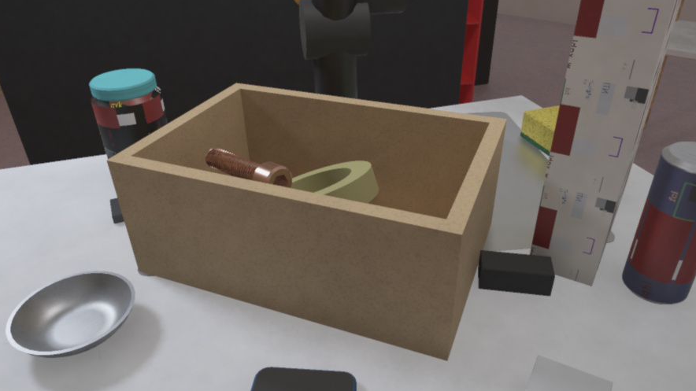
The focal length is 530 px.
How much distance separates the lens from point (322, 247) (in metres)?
0.40

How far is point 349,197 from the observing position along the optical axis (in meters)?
0.44

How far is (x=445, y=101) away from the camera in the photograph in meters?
1.11

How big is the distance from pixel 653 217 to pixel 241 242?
33.5 cm

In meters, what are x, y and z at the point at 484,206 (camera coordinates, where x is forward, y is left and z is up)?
(0.457, -0.118, -0.009)

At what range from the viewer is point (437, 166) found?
0.54 metres

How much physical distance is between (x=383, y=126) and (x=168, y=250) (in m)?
0.24

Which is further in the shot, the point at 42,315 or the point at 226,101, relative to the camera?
the point at 226,101

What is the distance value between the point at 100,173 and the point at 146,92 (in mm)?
153

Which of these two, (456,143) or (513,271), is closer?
(513,271)

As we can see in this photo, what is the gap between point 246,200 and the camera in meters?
0.41

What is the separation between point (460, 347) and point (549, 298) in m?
0.10

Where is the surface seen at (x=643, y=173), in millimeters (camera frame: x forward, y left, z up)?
(652, -363, 27)

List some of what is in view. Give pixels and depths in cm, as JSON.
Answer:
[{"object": "bolt", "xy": [249, 168], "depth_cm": 47.8}, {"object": "box", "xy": [516, 273], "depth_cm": 46.2}, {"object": "can", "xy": [668, 229], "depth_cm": 42.0}, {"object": "bowl", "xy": [71, 314], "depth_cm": 45.7}]

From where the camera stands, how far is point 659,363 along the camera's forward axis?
1.325 ft

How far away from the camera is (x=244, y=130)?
0.61 m

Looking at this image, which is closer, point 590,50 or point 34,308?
point 590,50

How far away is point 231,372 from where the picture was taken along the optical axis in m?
0.41
